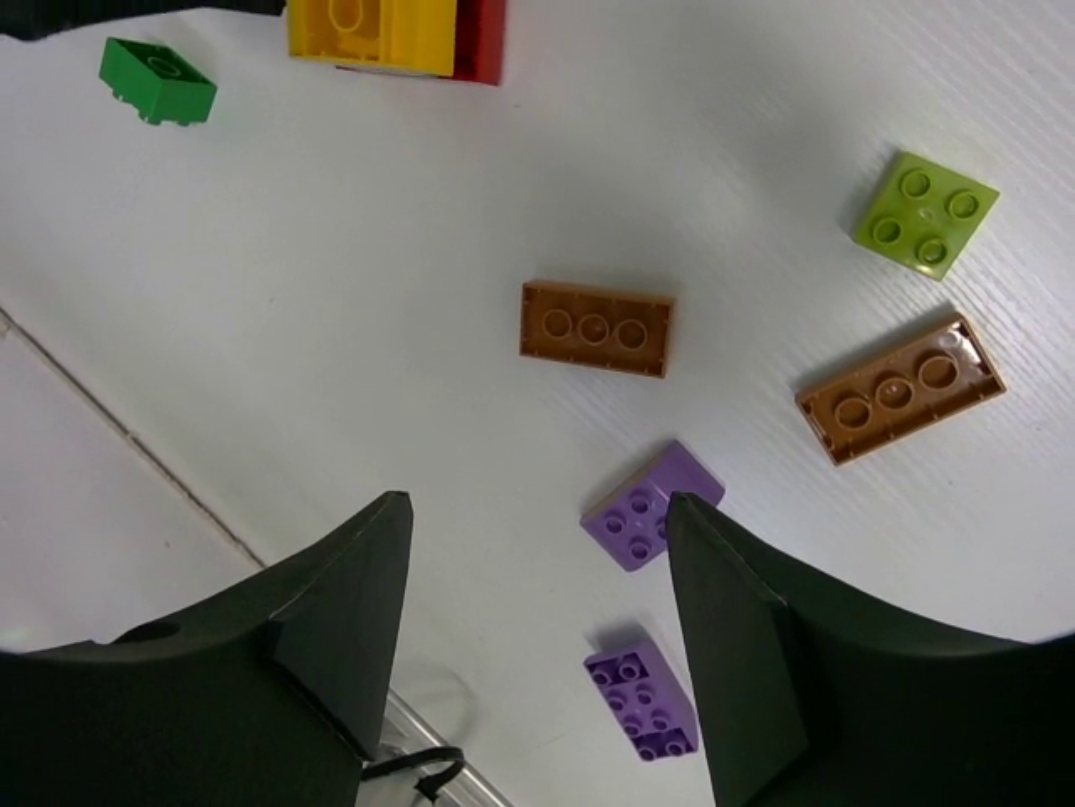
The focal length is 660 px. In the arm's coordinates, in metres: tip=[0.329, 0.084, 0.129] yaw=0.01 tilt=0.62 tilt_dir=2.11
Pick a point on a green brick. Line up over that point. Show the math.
Green brick: at (157, 79)
Where the gripper would land: (651, 361)
Gap right in the picture ≈ -0.214 m
Gap up in the picture ≈ 0.112 m
Picture right, in the arm's axes = (cos(yaw), sin(yaw)) = (cos(0.01), sin(0.01)) = (1.000, 0.010)
Picture up, in the arm's axes = (-sin(yaw), cos(yaw)) = (-0.010, 1.000)
Move = gap right × picture right + gap up × picture up = -0.214 × (1.000, 0.010) + 0.112 × (-0.010, 1.000) = (-0.215, 0.110) m
Target = tip + move = (0.329, 0.084) + (-0.215, 0.110) = (0.114, 0.194) m
Length of the move = √((-0.215)² + 0.110²) = 0.242 m
Lined up to begin with (within 0.02 m)? 0.242 ≥ 0.02, so no
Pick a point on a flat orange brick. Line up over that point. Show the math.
Flat orange brick: at (597, 328)
Where the gripper would land: (651, 361)
Gap right in the picture ≈ -0.024 m
Gap up in the picture ≈ 0.011 m
Picture right, in the arm's axes = (cos(yaw), sin(yaw)) = (cos(0.01), sin(0.01)) = (1.000, 0.010)
Picture up, in the arm's axes = (-sin(yaw), cos(yaw)) = (-0.010, 1.000)
Move = gap right × picture right + gap up × picture up = -0.024 × (1.000, 0.010) + 0.011 × (-0.010, 1.000) = (-0.024, 0.011) m
Target = tip + move = (0.329, 0.084) + (-0.024, 0.011) = (0.305, 0.095) m
Length of the move = √((-0.024)² + 0.011²) = 0.026 m
Lined up to begin with (within 0.02 m)? 0.026 ≥ 0.02, so no
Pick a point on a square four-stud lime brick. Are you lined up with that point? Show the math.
Square four-stud lime brick: at (922, 205)
Where the gripper would land: (651, 361)
Gap right in the picture ≈ 0.089 m
Gap up in the picture ≈ 0.063 m
Picture right, in the arm's axes = (cos(yaw), sin(yaw)) = (cos(0.01), sin(0.01)) = (1.000, 0.010)
Picture up, in the arm's axes = (-sin(yaw), cos(yaw)) = (-0.010, 1.000)
Move = gap right × picture right + gap up × picture up = 0.089 × (1.000, 0.010) + 0.063 × (-0.010, 1.000) = (0.088, 0.064) m
Target = tip + move = (0.329, 0.084) + (0.088, 0.064) = (0.417, 0.148) m
Length of the move = √(0.088² + 0.064²) = 0.109 m
Lined up (within 0.02 m)? 0.109 ≥ 0.02, so no
